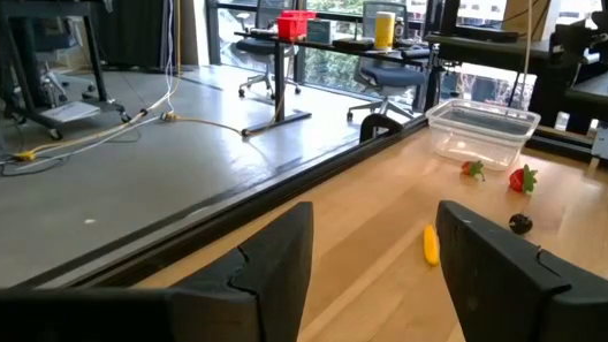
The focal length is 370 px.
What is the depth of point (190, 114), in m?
3.314
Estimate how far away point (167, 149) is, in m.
2.629
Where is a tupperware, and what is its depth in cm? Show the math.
Pixel: (483, 133)
Opposite edges: (429, 125), (525, 143)
Span in the image = √((525 − 429)² + (143 − 125)²) = 98 px
Actual span ≈ 14.9 cm
Distance = focal length × actual span ÷ span in the image = 370 × 14.9 ÷ 98 = 56.3 cm
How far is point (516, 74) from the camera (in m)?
1.020
